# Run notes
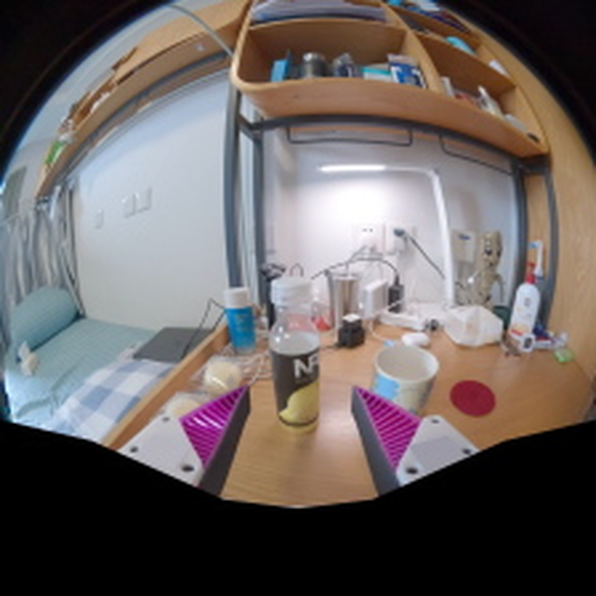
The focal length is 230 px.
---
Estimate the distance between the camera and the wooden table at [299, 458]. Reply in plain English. Approximately 24.0 cm.
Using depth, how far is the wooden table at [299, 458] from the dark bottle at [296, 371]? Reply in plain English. Looks like 11.9 cm.
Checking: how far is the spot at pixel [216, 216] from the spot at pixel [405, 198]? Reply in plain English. ~64.1 cm
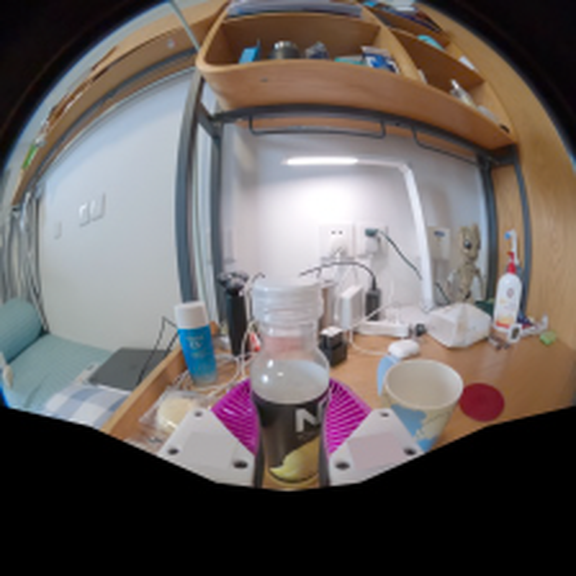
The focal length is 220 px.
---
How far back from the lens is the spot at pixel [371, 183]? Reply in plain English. Roughly 61.4 cm from the viewpoint.
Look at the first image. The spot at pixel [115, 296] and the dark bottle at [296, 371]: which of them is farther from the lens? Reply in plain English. The spot at pixel [115, 296], I'd say.
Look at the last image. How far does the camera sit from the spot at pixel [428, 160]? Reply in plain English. I'd estimate 57.6 cm.
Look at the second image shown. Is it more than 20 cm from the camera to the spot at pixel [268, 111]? yep
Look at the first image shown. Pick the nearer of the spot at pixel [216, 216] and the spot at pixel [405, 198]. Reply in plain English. The spot at pixel [405, 198] is nearer.
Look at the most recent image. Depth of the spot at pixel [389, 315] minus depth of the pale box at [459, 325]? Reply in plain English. 21.9 cm farther.
